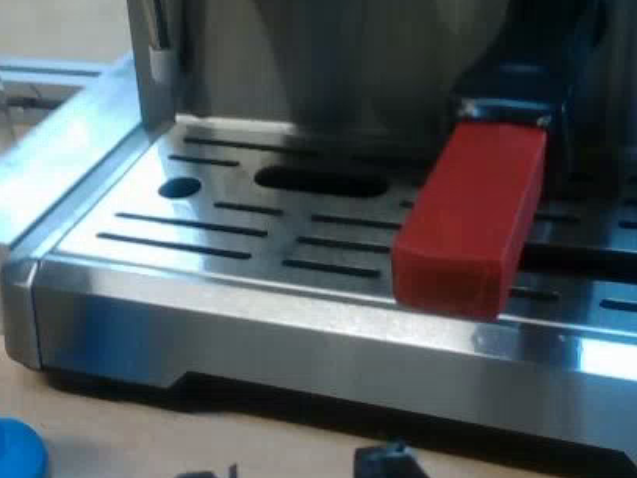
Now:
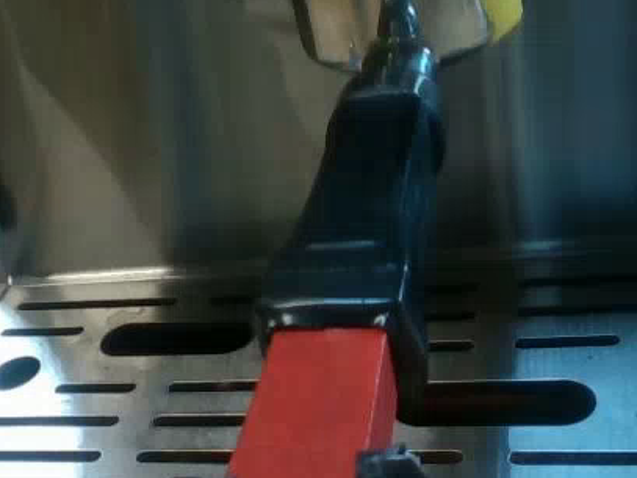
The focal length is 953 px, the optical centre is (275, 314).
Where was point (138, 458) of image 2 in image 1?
[283, 263]
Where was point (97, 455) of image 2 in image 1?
[248, 256]
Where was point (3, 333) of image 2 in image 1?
[170, 156]
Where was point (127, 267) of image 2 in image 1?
[277, 122]
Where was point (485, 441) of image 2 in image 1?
[581, 289]
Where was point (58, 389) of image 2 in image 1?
[216, 204]
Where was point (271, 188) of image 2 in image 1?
[424, 66]
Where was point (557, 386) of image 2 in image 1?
out of view
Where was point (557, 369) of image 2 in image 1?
out of view
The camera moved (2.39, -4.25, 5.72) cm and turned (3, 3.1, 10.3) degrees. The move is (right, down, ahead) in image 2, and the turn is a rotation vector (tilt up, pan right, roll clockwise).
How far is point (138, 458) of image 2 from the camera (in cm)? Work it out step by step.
In image 1: (283, 263)
Lens distortion: small
Corrected for the turn = (283, 263) rotated by (-3, -3.1, -10.3) degrees = (227, 317)
Disparity in y = 317 - 458 = -141 px
Pixels from centre = 317 - 314 = 3 px
Depth = (focal length * move down - pixels from centre * move ahead) / disparity = (953 * (-4.25) - 3 * 5.72) / (-141) = (-4050.25 - 17.16) / (-141) = -4067.41 / (-141) = 28.8 cm
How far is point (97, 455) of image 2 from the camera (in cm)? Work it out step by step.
In image 1: (248, 256)
Lens distortion: small
Corrected for the turn = (248, 256) rotated by (-3, -3.1, -10.3) degrees = (191, 316)
Disparity in y = 316 - 455 = -139 px
Pixels from centre = 316 - 314 = 2 px
Depth = (focal length * move down - pixels from centre * move ahead) / disparity = (953 * (-4.25) - 2 * 5.72) / (-139) = (-4050.25 - 11.44) / (-139) = -4061.69 / (-139) = 29.2 cm
